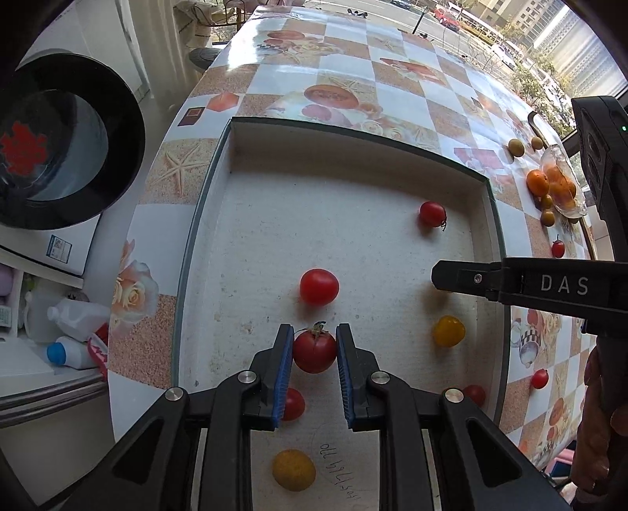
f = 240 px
Q: How far is the white tray near (x=353, y=189) from the spot at (x=367, y=151), in mm?
A: 30 mm.
